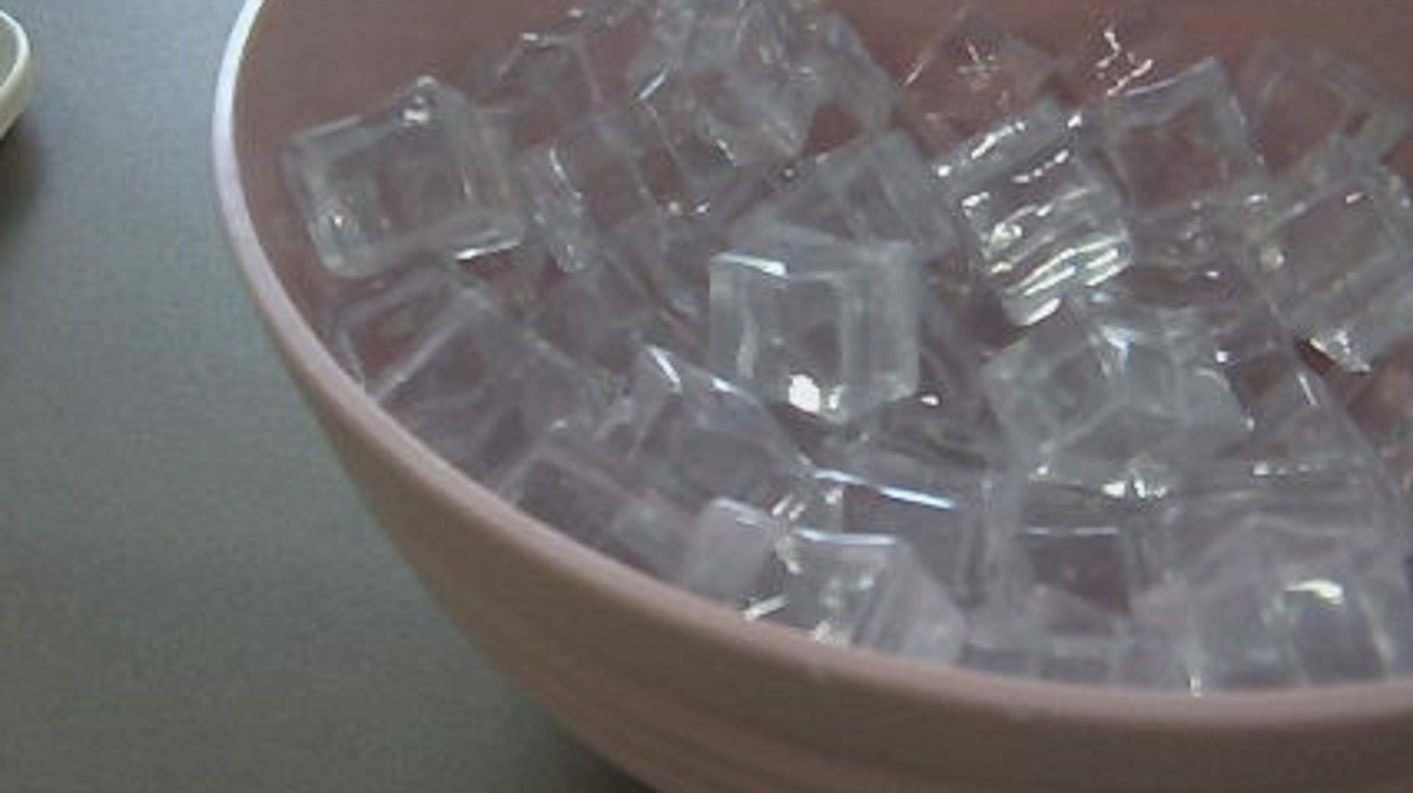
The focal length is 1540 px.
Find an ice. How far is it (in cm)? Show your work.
Position in the image: (403, 180)
Edge pixels: (376, 109), (429, 252)
Apparent span = sqrt((429 - 376)^2 + (252 - 109)^2) = 153 px
Actual span: about 2.0 cm
Depth = focal length * actual span / apparent span = 1540 * 2.0 / 153 = 20.1 cm
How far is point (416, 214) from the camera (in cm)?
20.4
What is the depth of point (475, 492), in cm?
14.2
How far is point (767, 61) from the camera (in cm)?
24.1
